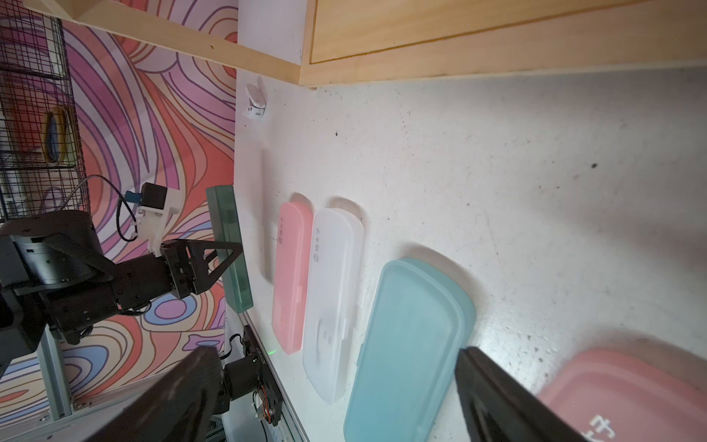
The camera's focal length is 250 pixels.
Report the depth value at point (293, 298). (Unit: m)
Its depth is about 0.358 meters.
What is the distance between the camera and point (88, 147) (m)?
About 0.493 meters.
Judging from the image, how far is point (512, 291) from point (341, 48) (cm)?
approx 22.7 centimeters
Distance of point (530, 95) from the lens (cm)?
Estimated at 13.5 centimeters.
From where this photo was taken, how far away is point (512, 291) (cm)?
It's roughly 14.8 centimeters from the lens.
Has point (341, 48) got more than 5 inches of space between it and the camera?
Yes
